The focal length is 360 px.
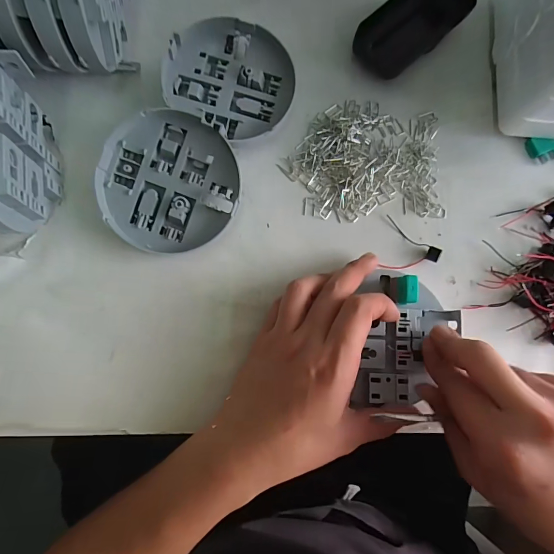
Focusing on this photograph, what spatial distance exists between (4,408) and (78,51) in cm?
25.4

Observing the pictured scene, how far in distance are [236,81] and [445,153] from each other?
0.187 metres

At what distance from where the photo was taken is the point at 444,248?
0.976 feet

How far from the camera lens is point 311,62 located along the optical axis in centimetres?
31.8

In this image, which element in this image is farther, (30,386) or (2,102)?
(30,386)

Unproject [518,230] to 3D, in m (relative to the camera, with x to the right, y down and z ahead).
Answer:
(0.205, -0.039, 0.304)

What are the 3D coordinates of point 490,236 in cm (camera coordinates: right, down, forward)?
(17.9, -3.4, 30.0)

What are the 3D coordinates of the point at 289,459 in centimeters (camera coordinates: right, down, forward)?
(0.7, 11.1, 21.7)

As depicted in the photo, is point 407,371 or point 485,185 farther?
point 485,185

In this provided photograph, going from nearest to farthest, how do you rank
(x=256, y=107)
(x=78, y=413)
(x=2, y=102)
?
(x=2, y=102) → (x=78, y=413) → (x=256, y=107)

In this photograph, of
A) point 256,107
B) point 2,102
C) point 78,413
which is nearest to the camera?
point 2,102

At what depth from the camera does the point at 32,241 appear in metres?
0.275

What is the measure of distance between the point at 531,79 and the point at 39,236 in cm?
39.6

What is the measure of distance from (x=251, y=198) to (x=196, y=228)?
0.172 feet

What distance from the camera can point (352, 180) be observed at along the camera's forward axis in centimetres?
29.6

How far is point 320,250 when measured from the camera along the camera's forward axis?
0.292m

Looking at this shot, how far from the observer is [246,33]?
295 millimetres

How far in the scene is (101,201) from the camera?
0.266 metres

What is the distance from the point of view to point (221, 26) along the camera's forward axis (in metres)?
0.295

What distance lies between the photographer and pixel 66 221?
28.0 centimetres

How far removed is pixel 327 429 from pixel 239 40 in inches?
11.89

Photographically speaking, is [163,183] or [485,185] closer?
[163,183]

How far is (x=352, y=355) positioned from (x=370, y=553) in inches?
9.49
